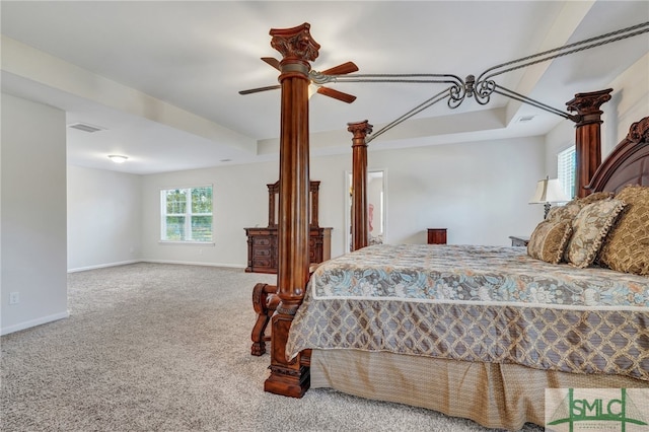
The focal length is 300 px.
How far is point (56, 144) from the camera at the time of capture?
11.0ft

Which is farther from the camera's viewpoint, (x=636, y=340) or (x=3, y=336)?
(x=3, y=336)

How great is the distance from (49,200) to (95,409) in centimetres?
266

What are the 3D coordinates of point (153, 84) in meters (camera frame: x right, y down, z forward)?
(-1.92, -1.48, 3.42)

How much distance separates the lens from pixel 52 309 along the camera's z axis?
10.7 ft

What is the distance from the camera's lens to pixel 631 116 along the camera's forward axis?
2502mm

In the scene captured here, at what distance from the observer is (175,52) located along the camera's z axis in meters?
2.73

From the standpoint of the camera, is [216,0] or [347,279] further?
[216,0]

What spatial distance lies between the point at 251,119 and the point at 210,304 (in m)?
2.72

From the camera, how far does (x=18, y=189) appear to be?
303cm

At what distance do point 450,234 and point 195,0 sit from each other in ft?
15.1

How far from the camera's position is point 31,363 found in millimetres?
2240

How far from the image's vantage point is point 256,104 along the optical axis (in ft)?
13.1

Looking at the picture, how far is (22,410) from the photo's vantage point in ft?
5.49

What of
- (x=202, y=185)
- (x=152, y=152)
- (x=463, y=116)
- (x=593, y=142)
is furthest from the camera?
(x=202, y=185)

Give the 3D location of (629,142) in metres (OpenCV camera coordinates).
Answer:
(2.17, -0.52, 2.16)

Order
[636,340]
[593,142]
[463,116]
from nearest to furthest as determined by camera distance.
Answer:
1. [636,340]
2. [593,142]
3. [463,116]

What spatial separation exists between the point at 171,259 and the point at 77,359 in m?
5.62

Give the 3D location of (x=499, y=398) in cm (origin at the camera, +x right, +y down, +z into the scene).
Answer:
(85, 88, 147)

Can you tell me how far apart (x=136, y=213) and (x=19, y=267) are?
207 inches

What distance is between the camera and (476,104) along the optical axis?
4035mm

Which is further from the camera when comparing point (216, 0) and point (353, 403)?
point (216, 0)

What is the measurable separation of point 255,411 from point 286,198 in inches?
46.6
